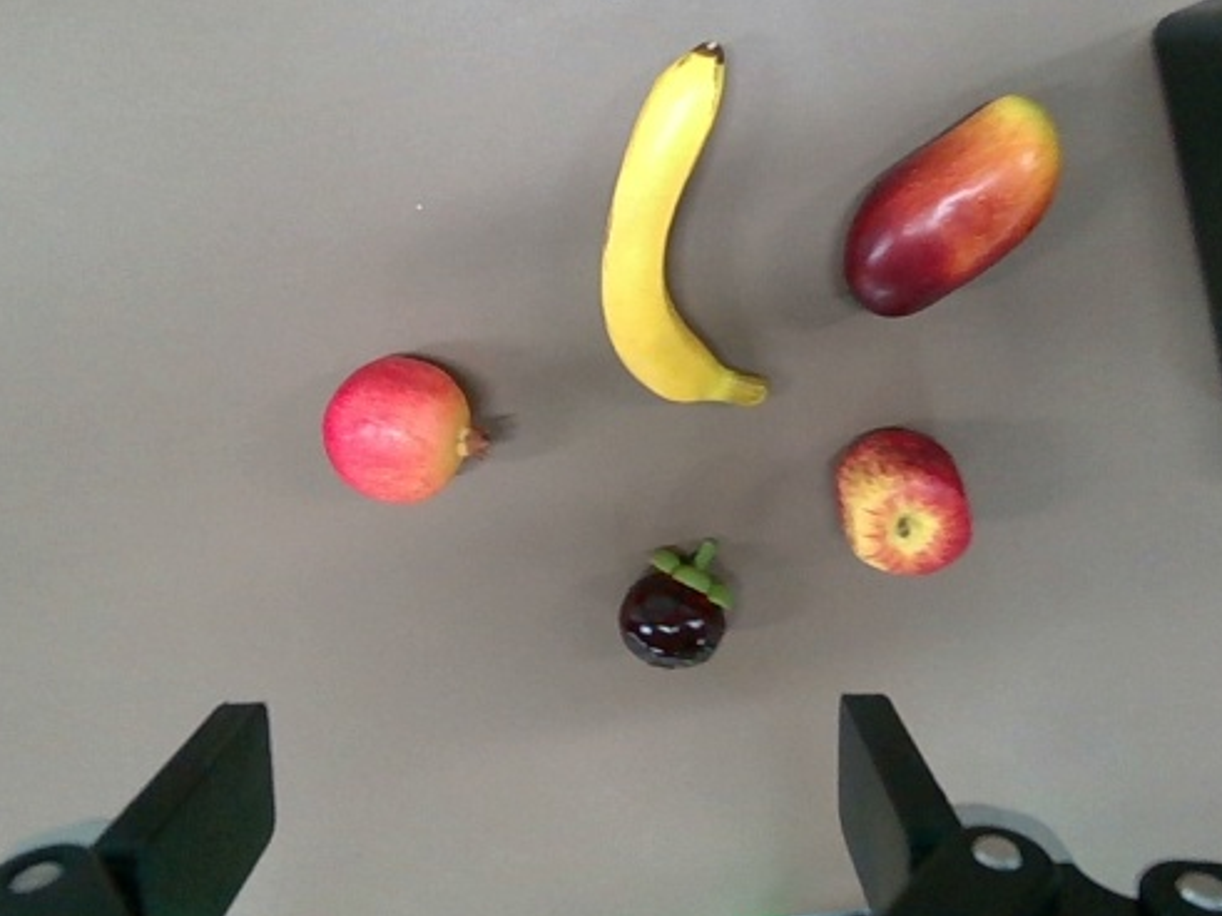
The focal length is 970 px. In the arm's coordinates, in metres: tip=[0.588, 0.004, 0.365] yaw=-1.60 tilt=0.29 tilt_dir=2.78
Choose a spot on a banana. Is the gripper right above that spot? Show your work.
Banana: at (655, 344)
Spot straight below the gripper: (665, 237)
Error right in the picture ≈ -0.005 m
Error up in the picture ≈ -0.056 m
Picture right, in the arm's axes = (cos(yaw), sin(yaw)) = (cos(-1.60), sin(-1.60)) = (-0.029, -1.000)
Picture up, in the arm's axes = (-sin(yaw), cos(yaw)) = (1.000, -0.029)
Move = error right · picture right + error up · picture up = -0.005 · (-0.029, -1.000) + (-0.056) · (1.000, -0.029) = (-0.056, 0.007) m
New position = tip + move = (0.588, 0.004) + (-0.056, 0.007) = (0.532, 0.011) m
Distance to move = √((-0.056)² + 0.007²) = 0.056 m
Lined up (within 0.02 m)? 0.056 ≥ 0.02, so no
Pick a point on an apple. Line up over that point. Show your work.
Apple: at (899, 484)
Spot straight below the gripper: (665, 237)
Error right in the picture ≈ 0.119 m
Error up in the picture ≈ -0.118 m
Picture right, in the arm's axes = (cos(yaw), sin(yaw)) = (cos(-1.60), sin(-1.60)) = (-0.029, -1.000)
Picture up, in the arm's axes = (-sin(yaw), cos(yaw)) = (1.000, -0.029)
Move = error right · picture right + error up · picture up = 0.119 · (-0.029, -1.000) + (-0.118) · (1.000, -0.029) = (-0.121, -0.116) m
New position = tip + move = (0.588, 0.004) + (-0.121, -0.116) = (0.467, -0.112) m
Distance to move = √((-0.121)² + (-0.116)²) = 0.168 m
Lined up before moving (within 0.02 m)? 0.168 ≥ 0.02, so no
